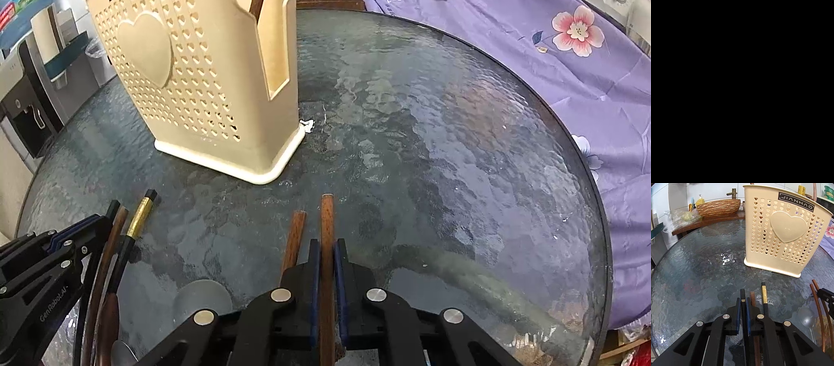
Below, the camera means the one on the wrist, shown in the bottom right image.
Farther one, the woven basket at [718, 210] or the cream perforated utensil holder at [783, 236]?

woven basket

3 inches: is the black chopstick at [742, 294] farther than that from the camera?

Yes.

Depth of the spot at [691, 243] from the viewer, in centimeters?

26.6

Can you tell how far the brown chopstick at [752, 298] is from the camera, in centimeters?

13.1

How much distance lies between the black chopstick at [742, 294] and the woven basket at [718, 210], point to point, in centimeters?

63.3

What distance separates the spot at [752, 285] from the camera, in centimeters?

15.3

